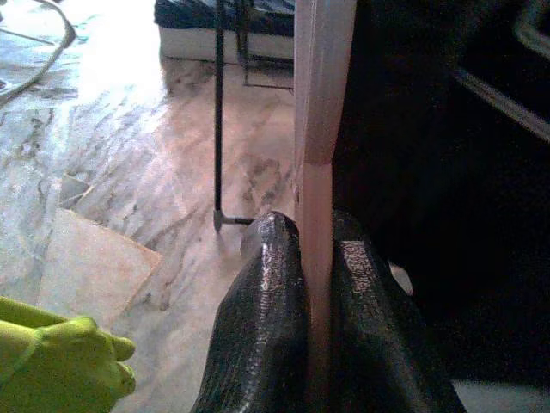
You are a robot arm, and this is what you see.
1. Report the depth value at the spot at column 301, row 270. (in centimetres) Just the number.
6.6
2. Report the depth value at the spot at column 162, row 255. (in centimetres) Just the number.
82.9
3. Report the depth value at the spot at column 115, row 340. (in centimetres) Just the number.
43.6
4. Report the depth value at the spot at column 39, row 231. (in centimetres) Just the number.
83.8
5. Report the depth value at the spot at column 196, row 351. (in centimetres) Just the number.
70.9
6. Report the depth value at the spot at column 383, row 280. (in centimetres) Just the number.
6.3
